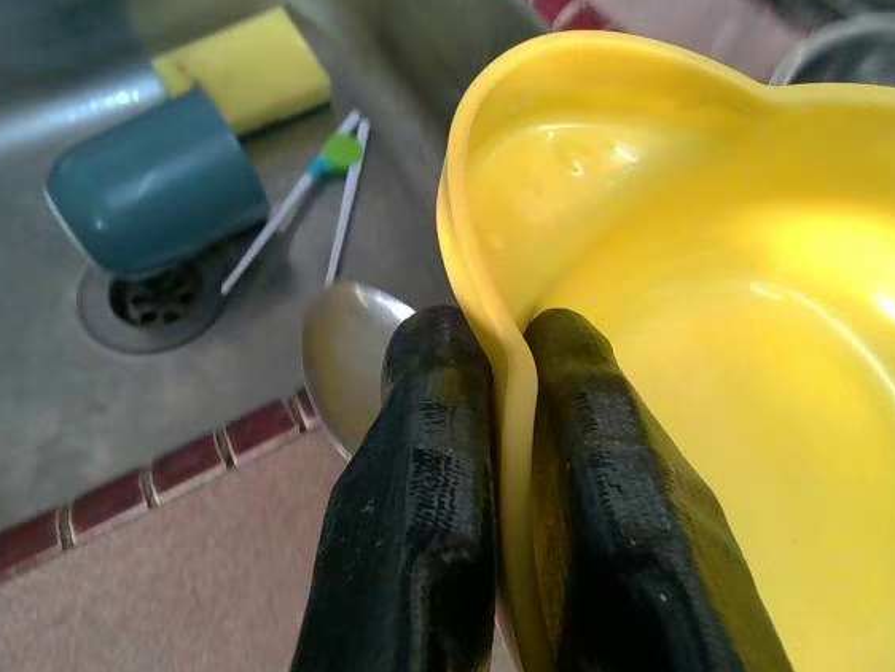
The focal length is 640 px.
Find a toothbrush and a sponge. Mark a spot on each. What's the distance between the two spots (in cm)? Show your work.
Toothbrush: pixel (340, 155), depth ≈ 40.3 cm
Sponge: pixel (246, 69), depth ≈ 40.3 cm
Offset across the image ≈ 8.1 cm
Depth offset = 40.3 − 40.3 = 0.0 cm
Distance = √(offset across the image² + depth offset²) = √(8.1² + 0.0²) = 8.1 cm
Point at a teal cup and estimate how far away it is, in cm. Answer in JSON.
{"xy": [150, 182], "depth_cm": 31.4}
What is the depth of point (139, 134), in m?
0.320
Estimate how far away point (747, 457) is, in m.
0.127
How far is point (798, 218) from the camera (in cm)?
12.6
